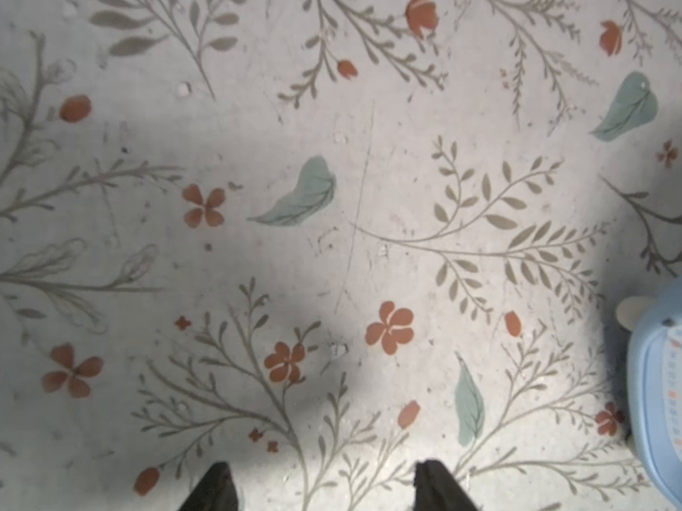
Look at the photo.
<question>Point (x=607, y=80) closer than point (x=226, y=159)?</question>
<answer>No.</answer>
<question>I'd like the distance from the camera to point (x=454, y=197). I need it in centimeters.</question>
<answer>12.5 centimeters.</answer>
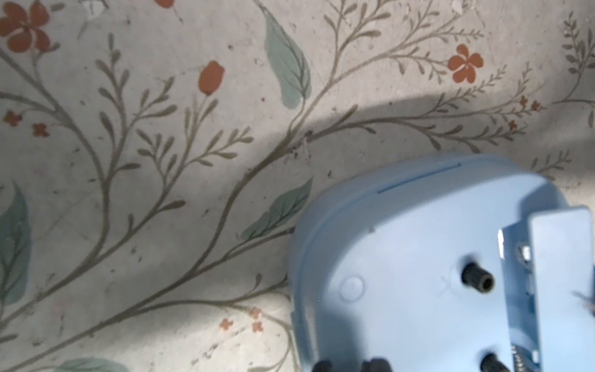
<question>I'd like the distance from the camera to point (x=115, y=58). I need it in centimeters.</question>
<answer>11.1 centimeters.</answer>
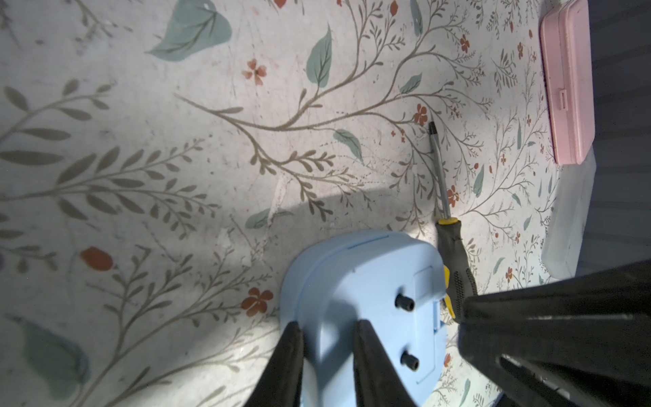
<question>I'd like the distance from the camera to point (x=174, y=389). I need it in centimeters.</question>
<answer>9.3 centimeters.</answer>
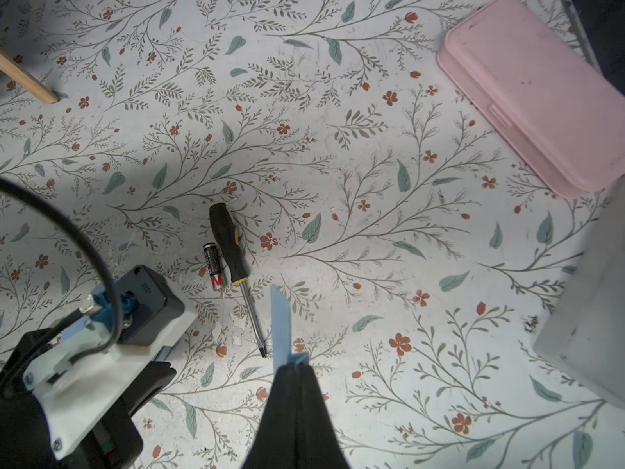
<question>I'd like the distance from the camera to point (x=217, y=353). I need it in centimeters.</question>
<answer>27.3 centimeters.</answer>
